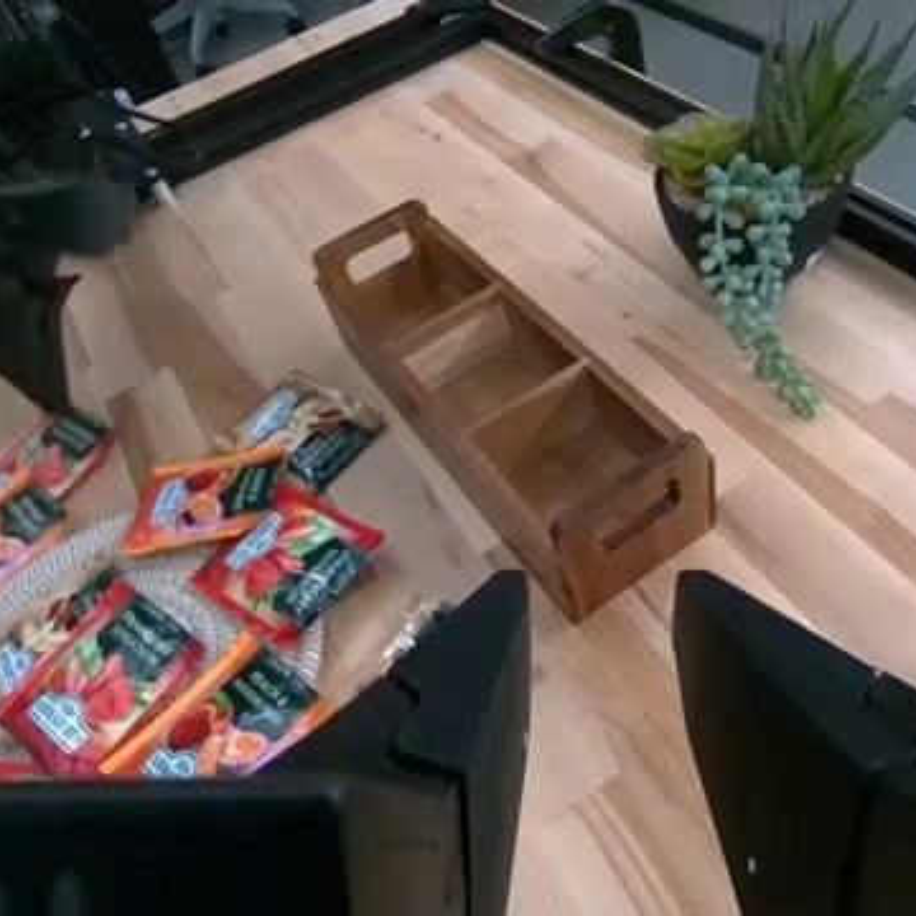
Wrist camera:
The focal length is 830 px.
Using clock directions with 12 straight ahead, is the potted succulent nearer 3 o'clock or 9 o'clock for someone in front of the camera facing it? Answer: 9 o'clock
After swapping the potted succulent with the red strawberry sachet located at (x=110, y=675), is the red strawberry sachet located at (x=110, y=675) on the right or left side of the potted succulent, as seen by the camera? Answer: right
Would a small leftward step of the gripper, as seen by the wrist camera, shrink its side-to-side gap to the orange sachet already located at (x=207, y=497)? Answer: yes
If the screen darkens row by row starting at the bottom, which of the red strawberry sachet located at (x=110, y=675) or the orange sachet already goes dark first? Answer: the red strawberry sachet
To extend this photo's scene beyond the gripper, continuing away from the orange sachet already, should I add canvas on the left or right edge? Answer: right
